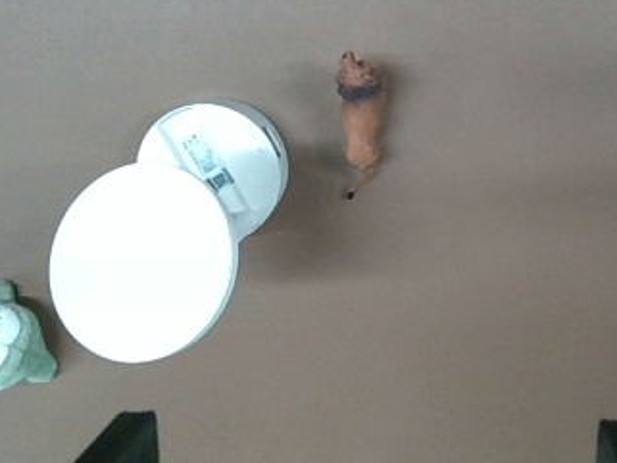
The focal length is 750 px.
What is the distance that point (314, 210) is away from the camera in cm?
65.7

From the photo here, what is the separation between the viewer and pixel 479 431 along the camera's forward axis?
700 mm

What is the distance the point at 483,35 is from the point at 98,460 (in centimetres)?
52.2

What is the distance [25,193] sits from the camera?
69.1cm

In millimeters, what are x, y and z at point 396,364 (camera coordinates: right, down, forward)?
(83, 121, 690)

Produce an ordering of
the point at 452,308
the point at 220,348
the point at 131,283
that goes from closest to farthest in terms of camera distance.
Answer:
the point at 131,283, the point at 452,308, the point at 220,348

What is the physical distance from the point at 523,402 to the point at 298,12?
40.5 centimetres

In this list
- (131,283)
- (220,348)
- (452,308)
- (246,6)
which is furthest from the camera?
(220,348)

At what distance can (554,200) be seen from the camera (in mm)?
621

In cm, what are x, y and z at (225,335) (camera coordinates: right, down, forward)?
(-7.3, 9.4, 70.7)

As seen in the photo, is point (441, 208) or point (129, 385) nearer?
point (441, 208)

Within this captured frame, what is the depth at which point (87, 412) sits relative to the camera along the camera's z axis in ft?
2.471

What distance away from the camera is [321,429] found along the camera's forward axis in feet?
2.373

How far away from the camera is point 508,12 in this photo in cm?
57.9

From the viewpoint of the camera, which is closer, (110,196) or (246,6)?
(110,196)

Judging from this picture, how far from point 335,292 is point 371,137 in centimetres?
16.2

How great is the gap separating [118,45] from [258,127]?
0.461 feet

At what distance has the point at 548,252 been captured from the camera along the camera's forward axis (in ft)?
2.085

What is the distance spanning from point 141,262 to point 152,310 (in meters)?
0.029

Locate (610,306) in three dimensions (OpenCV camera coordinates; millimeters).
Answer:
(270, 68, 643)

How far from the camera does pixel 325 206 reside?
654 mm

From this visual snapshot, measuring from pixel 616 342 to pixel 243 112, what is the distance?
0.388 meters

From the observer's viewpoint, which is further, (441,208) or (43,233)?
(43,233)
